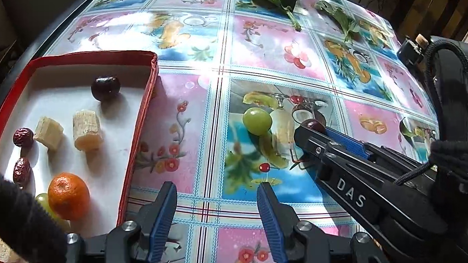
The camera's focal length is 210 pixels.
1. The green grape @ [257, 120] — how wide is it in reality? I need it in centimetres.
2.6
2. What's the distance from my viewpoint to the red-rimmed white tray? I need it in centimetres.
19.3
